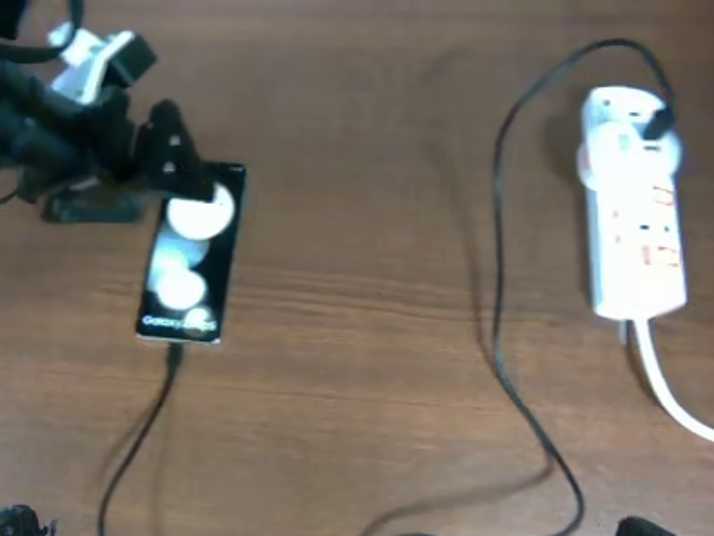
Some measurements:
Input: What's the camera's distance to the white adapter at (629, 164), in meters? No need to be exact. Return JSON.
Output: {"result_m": 0.46}
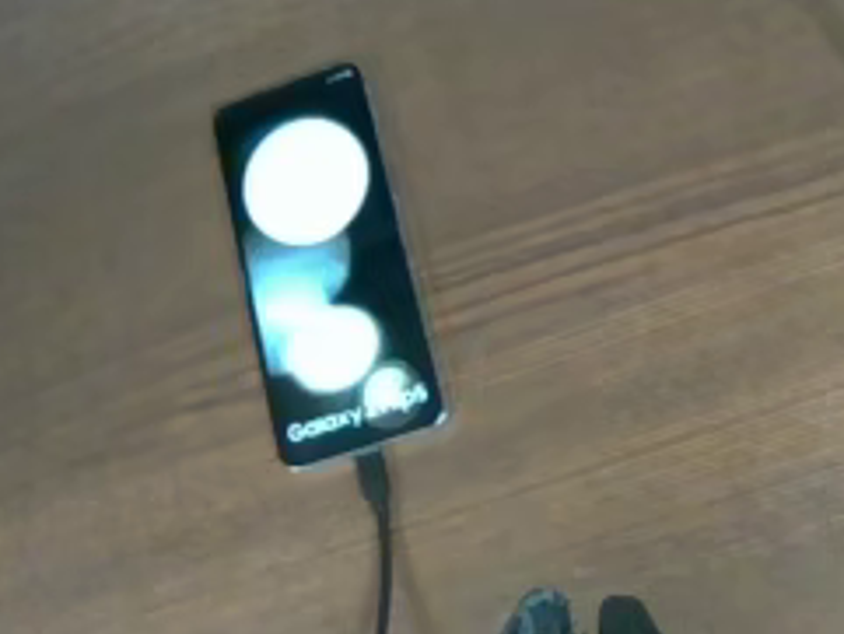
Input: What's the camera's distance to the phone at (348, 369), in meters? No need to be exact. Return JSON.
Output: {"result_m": 0.46}
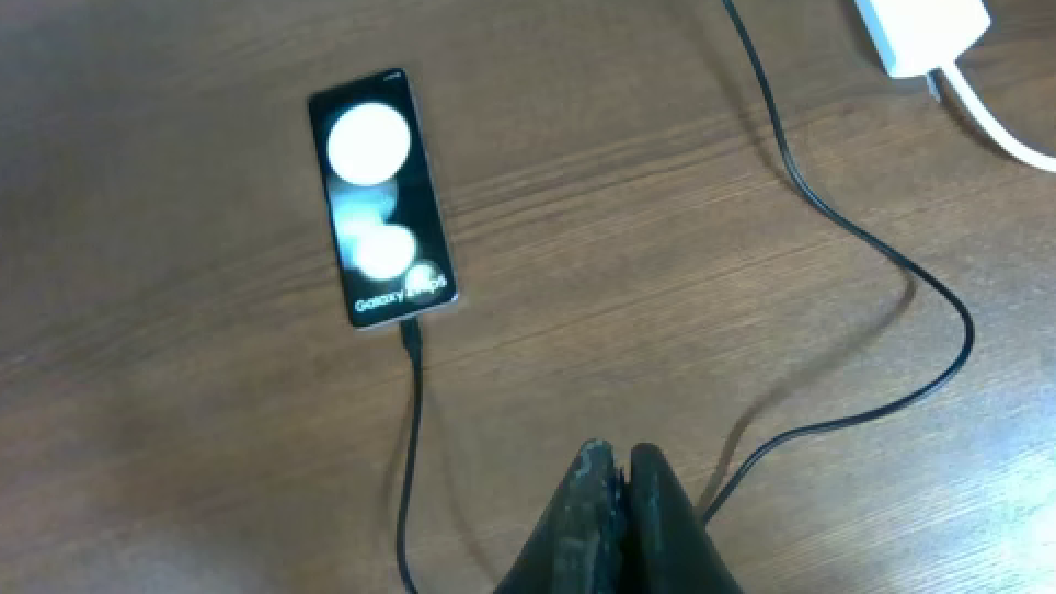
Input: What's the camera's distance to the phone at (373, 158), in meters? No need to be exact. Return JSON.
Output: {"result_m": 0.47}
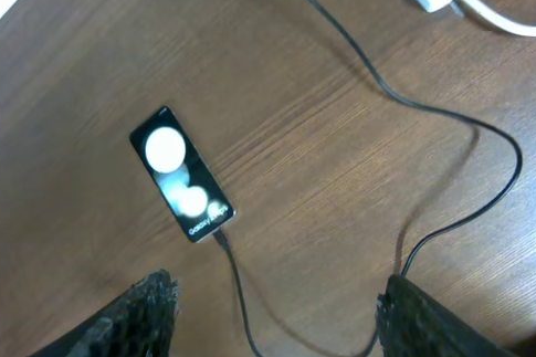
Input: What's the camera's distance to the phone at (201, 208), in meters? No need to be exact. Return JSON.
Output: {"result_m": 0.44}
